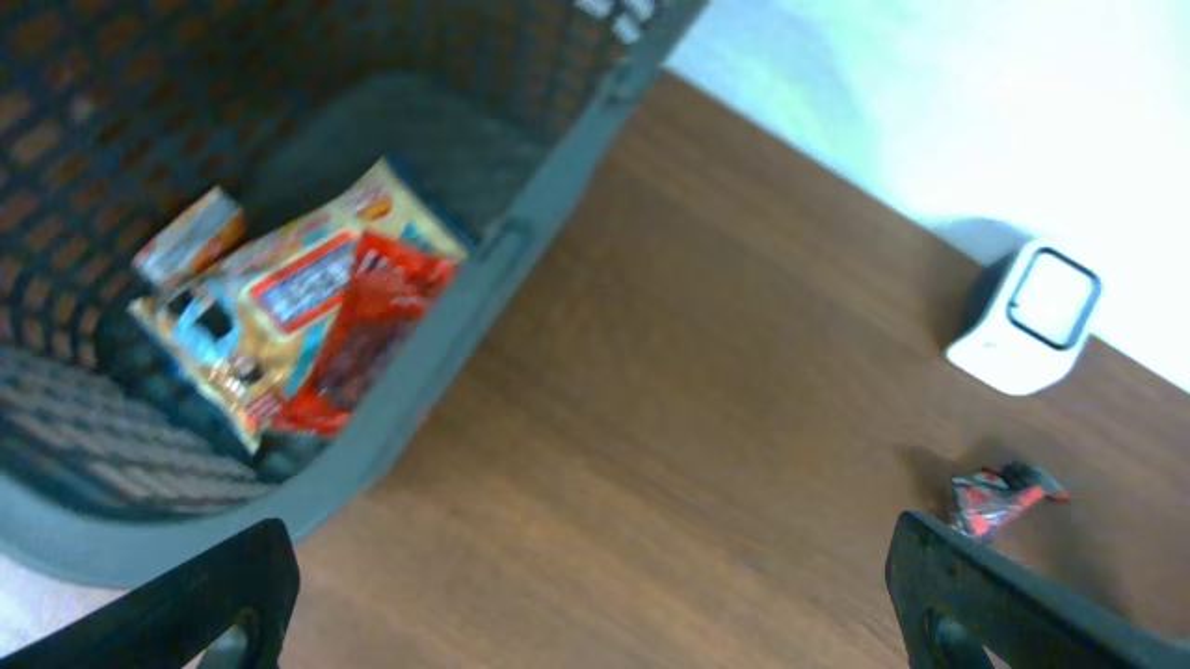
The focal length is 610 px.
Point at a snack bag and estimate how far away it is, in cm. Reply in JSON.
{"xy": [242, 322], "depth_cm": 40.7}
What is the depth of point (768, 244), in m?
0.62
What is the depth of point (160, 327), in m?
0.41
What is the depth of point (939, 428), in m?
0.58
